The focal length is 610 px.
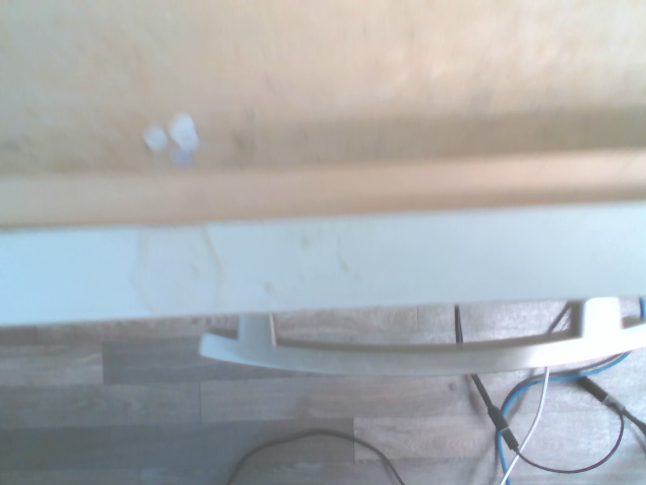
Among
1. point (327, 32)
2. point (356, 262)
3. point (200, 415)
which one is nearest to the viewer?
point (356, 262)

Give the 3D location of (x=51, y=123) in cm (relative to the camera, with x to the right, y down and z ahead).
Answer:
(-10.0, -4.2, 22.8)

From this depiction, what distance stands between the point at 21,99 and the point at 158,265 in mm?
140

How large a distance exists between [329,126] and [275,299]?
4.47 inches

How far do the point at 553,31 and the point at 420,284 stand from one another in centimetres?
14.4

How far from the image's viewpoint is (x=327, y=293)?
12.6cm

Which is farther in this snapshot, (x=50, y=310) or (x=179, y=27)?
(x=179, y=27)

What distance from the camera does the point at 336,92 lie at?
225mm

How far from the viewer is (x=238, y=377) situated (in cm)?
95.5

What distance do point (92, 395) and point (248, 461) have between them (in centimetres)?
26.1

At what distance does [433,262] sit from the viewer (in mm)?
126

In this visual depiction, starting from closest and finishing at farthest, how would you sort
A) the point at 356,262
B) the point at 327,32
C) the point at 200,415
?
the point at 356,262 < the point at 327,32 < the point at 200,415

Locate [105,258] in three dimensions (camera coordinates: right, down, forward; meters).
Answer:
(-0.045, 0.004, 0.126)

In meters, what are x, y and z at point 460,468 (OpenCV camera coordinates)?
(0.214, 0.363, 0.969)

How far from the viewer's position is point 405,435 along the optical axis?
3.170 ft

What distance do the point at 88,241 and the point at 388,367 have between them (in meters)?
0.095

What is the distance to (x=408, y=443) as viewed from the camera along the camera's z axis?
38.04 inches

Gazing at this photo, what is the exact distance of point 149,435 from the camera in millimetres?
952

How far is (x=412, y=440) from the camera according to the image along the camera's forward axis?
0.967 metres

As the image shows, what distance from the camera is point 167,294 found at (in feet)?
0.416

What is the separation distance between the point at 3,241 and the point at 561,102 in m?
0.188

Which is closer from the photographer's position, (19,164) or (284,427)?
(19,164)

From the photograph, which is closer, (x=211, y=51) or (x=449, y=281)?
(x=449, y=281)
